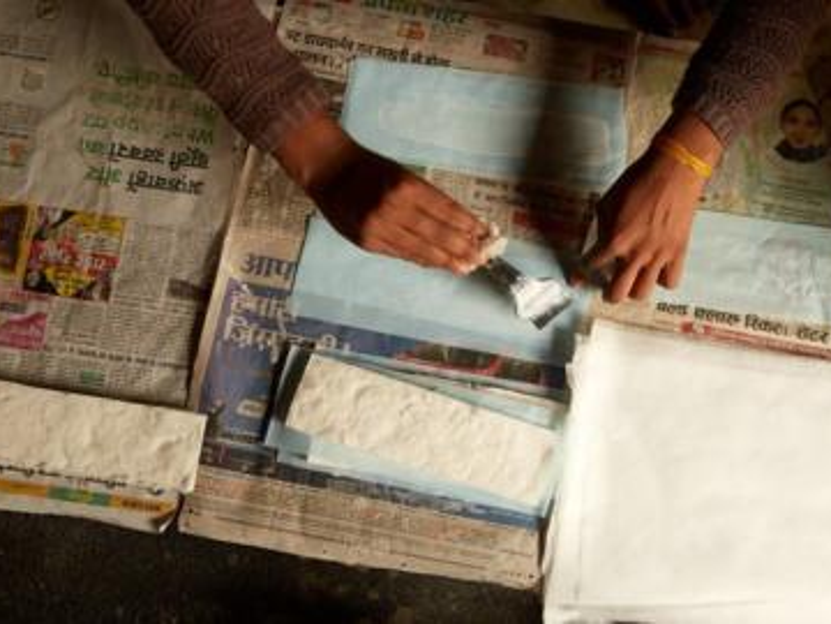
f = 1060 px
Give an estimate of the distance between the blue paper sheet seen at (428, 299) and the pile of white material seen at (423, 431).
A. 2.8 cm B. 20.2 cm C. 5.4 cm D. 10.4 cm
D. 10.4 cm
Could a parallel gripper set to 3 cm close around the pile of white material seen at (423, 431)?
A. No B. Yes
A. No
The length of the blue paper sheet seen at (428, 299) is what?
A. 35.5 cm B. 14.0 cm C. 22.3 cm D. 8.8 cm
C. 22.3 cm
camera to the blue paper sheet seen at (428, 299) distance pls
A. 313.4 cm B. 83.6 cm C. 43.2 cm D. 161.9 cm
B. 83.6 cm
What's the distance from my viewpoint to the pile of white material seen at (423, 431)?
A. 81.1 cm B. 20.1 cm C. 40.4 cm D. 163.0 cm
A. 81.1 cm
